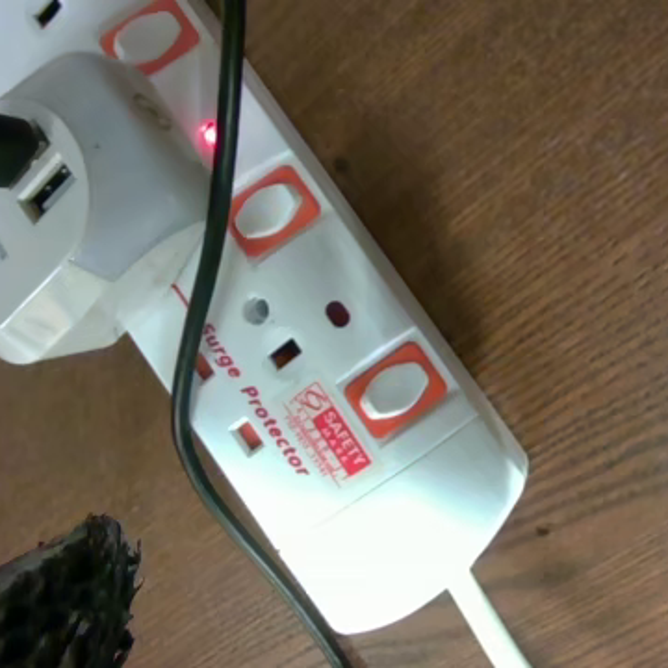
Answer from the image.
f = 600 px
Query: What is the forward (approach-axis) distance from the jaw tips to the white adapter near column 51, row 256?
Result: 52 millimeters ahead.
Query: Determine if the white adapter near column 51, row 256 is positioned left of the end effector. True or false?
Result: true
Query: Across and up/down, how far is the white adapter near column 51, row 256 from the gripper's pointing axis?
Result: Move the gripper 80 millimeters to the left and 32 millimeters up.
